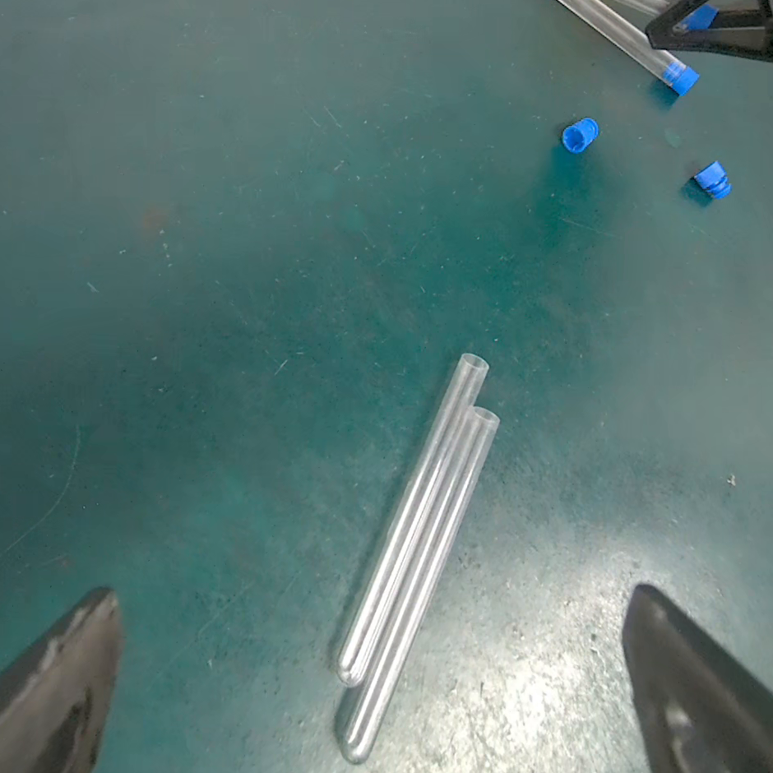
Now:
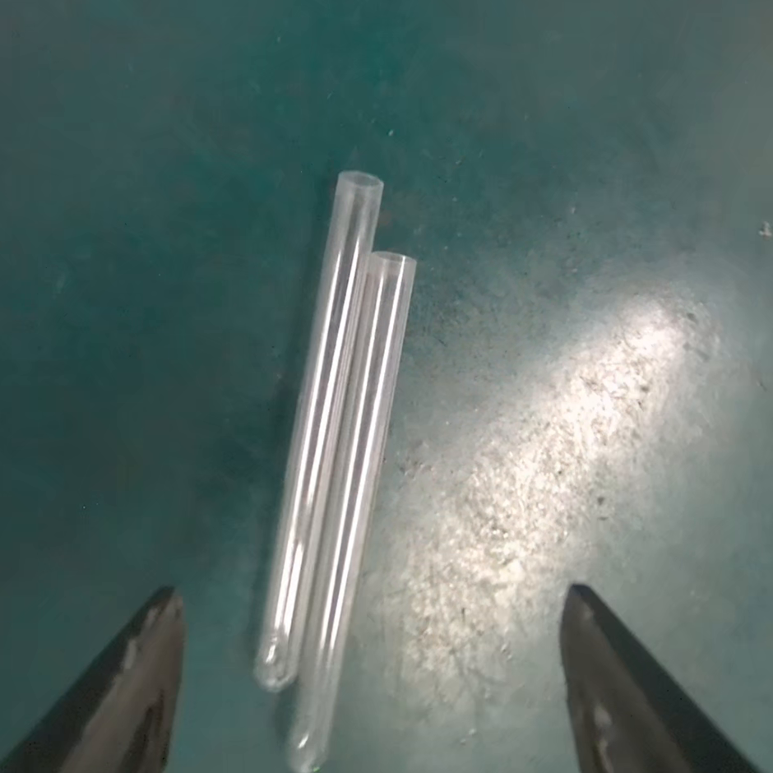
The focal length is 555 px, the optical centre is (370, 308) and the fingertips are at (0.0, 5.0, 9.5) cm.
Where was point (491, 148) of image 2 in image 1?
[555, 368]
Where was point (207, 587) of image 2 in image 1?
[314, 597]
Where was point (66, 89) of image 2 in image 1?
[316, 257]
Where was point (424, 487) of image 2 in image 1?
[473, 579]
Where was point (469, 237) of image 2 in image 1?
[533, 419]
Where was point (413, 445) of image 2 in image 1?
[471, 545]
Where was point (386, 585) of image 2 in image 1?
[433, 644]
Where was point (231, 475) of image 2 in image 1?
[348, 521]
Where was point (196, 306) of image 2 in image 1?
[357, 404]
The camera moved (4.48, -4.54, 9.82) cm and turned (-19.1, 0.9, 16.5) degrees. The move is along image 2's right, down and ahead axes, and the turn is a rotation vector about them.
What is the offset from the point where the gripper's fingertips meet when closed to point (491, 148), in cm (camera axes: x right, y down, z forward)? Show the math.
In image 1: (555, 368)
Lens distortion: small
Corrected for the turn = (555, 368) rotated by (19.1, -0.9, -16.5) degrees = (534, 127)
Shift in x = 534 - 491 = 43 px
Pixels from centre = 534 - 370 = 164 px
Depth = (focal length * move right - pixels from centre * move ahead) / shift = (555 * 4.48 - 164 * 9.82) / 43 = (2486.4 - 1610.48) / 43 = 875.92 / 43 = 20.4 cm
Right of the camera ~ 4.5 cm
Down from the camera ~ -5.6 cm
From the fingertips = (right, down, depth) - fingertips = (4.5, -5.6, 20.4) - (0.0, 5.0, 9.5) = (4.5, -10.6, 10.9) cm
Would closing now pinch that exact spot? no
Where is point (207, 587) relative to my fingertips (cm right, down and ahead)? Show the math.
In image 1: (314, 597)
Lens distortion: small
Corrected for the turn = (314, 597) rotated by (19.1, -0.9, -16.5) degrees = (362, 397)
Shift in y = 397 - 587 = -190 px
Pixels from centre = 397 - 308 = 89 px
Depth = (focal length * move down - pixels from centre * move ahead) / shift = (555 * (-4.54) - 89 * 9.82) / (-190) = (-2519.7 - 873.98) / (-190) = -3393.68 / (-190) = 17.9 cm
Right of the camera ~ -5.2 cm
Down from the camera ~ 8.4 cm
From the fingertips = (right, down, depth) - fingertips = (-5.2, 8.4, 17.9) - (0.0, 5.0, 9.5) = (-5.2, 3.4, 8.4) cm
Would closing now pinch that exact spot? no
